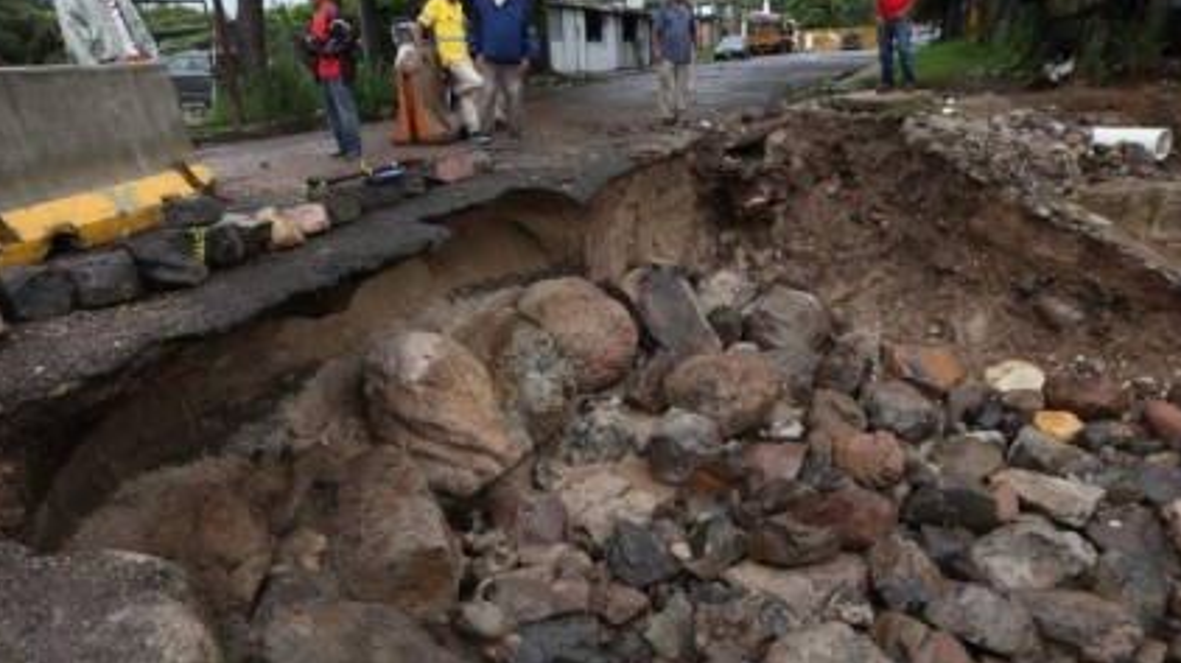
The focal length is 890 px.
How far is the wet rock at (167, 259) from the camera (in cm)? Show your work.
Edges: (124, 241), (209, 276)
Real size ≈ 38.4 cm
Apparent size = √((209 − 124)² + (276 − 241)²) = 92 px
Depth = focal length × real size / apparent size = 890 × 38.4 / 92 = 371.5 cm
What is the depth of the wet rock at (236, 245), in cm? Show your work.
Edges: (204, 239), (269, 238)
Real size ≈ 29.4 cm
Apparent size = √((269 − 204)² + (239 − 238)²) = 65 px
Depth = focal length × real size / apparent size = 890 × 29.4 / 65 = 402.6 cm
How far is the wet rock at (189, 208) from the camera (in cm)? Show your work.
Edges: (162, 215), (225, 208)
Real size ≈ 31.7 cm
Apparent size = √((225 − 162)² + (215 − 208)²) = 63 px
Depth = focal length × real size / apparent size = 890 × 31.7 / 63 = 447.8 cm
